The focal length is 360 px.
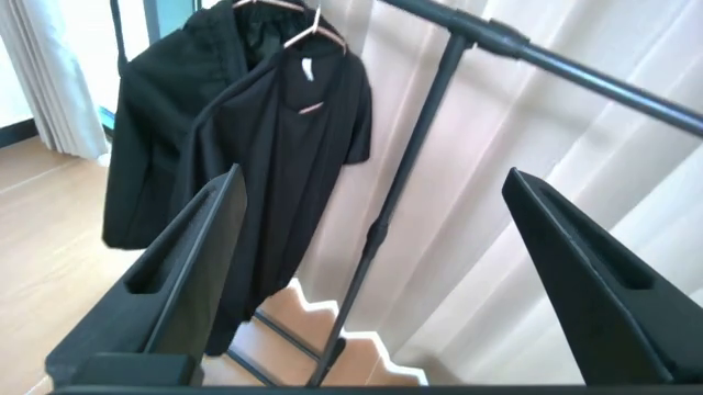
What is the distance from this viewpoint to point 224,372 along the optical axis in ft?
3.672

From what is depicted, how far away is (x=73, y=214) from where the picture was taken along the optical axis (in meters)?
1.377

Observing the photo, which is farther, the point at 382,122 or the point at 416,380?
the point at 416,380

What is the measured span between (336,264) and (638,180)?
83.9 cm

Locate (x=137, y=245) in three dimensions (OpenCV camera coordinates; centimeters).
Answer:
(-37.1, 8.4, 61.8)

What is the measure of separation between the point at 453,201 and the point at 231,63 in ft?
1.910

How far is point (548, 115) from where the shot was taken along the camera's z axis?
635 mm

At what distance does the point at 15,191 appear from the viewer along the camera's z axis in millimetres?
1379

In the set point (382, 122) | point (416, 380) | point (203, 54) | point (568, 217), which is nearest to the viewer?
point (568, 217)

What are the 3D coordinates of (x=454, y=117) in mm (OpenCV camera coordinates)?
(219, -166, 738)

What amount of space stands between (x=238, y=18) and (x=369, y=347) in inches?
45.78

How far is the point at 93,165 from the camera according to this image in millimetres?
1562

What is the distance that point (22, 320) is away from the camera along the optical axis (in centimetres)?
107.1

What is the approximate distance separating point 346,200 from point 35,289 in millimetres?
1072

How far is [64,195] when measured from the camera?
1.422 meters

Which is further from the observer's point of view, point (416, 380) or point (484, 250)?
point (416, 380)

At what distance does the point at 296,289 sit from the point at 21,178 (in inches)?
47.77

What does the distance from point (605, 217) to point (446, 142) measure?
1.095 ft

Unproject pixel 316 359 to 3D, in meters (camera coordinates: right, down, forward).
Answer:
(-0.110, 0.556, 1.211)

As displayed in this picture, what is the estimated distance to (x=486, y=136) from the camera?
741 mm

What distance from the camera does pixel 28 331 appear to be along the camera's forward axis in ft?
3.458

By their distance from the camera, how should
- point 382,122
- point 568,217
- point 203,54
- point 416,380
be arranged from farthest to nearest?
point 416,380
point 382,122
point 203,54
point 568,217

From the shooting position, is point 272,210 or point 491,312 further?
point 491,312
